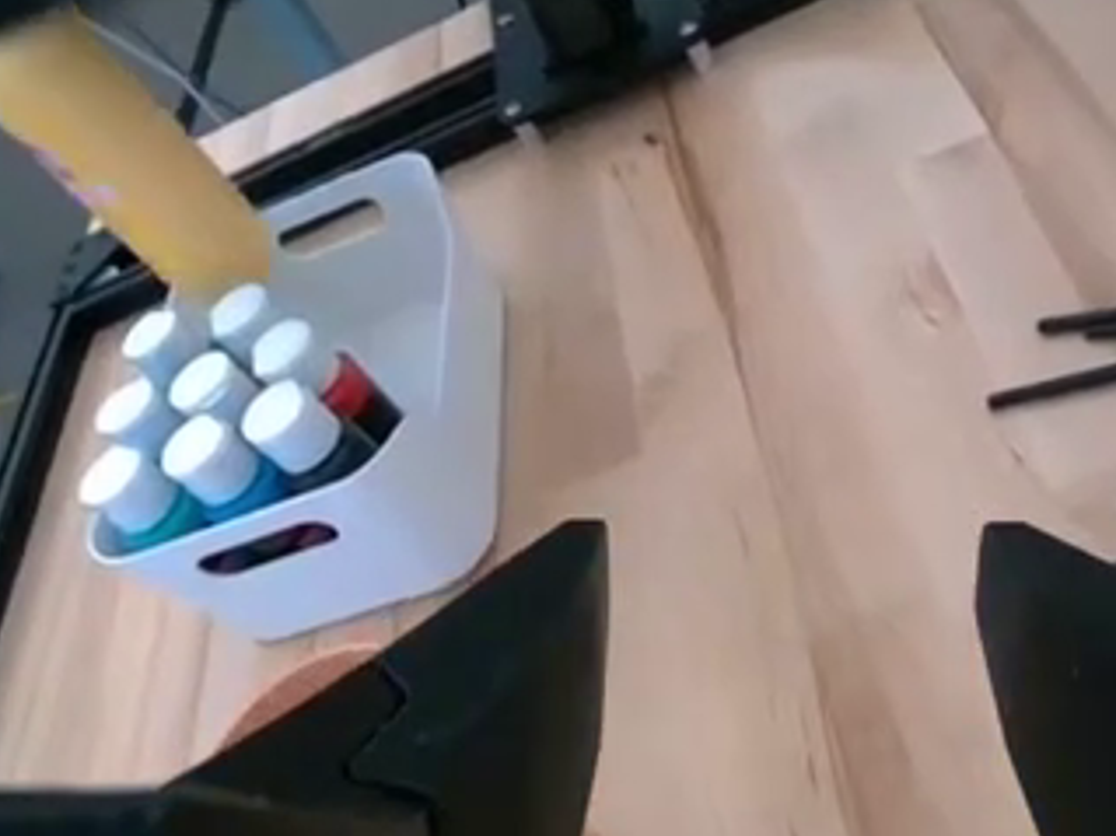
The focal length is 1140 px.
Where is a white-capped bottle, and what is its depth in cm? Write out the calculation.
Location: (124, 494)
Opposite edges: (93, 462), (167, 536)
Span in pixels = sqrt((167 - 93)**2 + (536 - 462)**2) = 105 px
Real span ~ 3.9 cm
Distance from the camera = focal length * real span / span in pixels = 1140 * 3.9 / 105 = 42.3 cm
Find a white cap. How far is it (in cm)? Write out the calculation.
Location: (288, 424)
Opposite edges: (258, 396), (322, 460)
Span in pixels = sqrt((322 - 258)**2 + (460 - 396)**2) = 91 px
Real span ~ 3.3 cm
Distance from the camera = focal length * real span / span in pixels = 1140 * 3.3 / 91 = 41.3 cm
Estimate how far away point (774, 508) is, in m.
0.420
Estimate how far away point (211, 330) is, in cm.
45.9
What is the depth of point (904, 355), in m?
0.444
